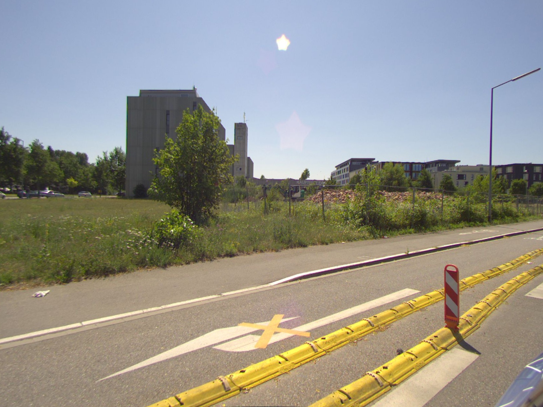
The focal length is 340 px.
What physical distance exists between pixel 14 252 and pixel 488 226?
21.3 m

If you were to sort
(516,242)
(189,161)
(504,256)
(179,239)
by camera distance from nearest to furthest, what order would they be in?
(179,239) < (504,256) < (516,242) < (189,161)

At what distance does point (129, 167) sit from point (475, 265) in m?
81.6

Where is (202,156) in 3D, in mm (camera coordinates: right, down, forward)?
(-3200, -2102, 15428)

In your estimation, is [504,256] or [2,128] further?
[2,128]

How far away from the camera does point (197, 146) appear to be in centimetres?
1599

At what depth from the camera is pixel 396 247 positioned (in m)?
10.1

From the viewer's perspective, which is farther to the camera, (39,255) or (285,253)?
(285,253)

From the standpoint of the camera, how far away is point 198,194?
1449 cm

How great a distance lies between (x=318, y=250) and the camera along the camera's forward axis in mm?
9316

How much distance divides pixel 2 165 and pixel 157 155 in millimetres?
48236

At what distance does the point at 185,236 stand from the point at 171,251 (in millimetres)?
602

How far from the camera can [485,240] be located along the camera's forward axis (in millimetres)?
13406

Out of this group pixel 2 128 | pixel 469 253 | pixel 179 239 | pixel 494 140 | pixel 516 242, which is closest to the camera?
pixel 179 239

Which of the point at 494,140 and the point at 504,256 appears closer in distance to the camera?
the point at 504,256

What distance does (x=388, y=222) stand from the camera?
14.4 meters

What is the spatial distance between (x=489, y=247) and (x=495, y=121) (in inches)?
528

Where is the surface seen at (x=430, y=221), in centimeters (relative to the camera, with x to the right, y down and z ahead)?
(784, 84, 1677)

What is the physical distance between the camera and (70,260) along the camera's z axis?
5.87 metres

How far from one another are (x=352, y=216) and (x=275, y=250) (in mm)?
5806

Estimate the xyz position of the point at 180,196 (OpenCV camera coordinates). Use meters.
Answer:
(-4.09, -0.31, 15.09)

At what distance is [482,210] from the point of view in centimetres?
2188

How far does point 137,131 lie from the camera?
259ft
